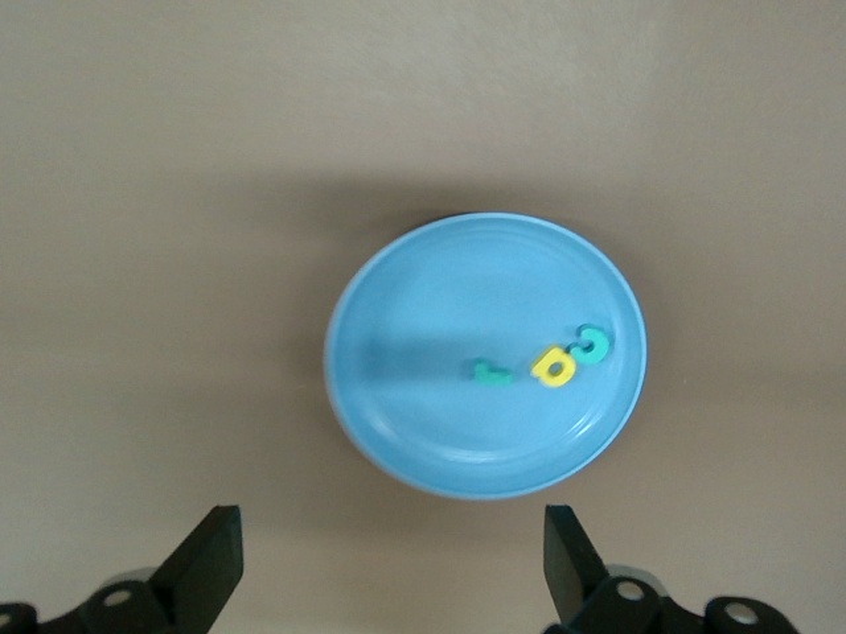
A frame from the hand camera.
distance left right from fingers to the blue plate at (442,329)? In millimeters, please. Reply in plain English.
20 millimeters to the right to line up with the blue plate.

Where does the blue plate lie vertically with respect to the gripper's line of approach, according to the wrist camera? In millimeters, please. Tell me briefly.
Roughly 43 millimeters up.

Give me the range from the camera to the blue plate. In millimeters, please. Tell me briefly.
Somewhere near 331 millimeters.

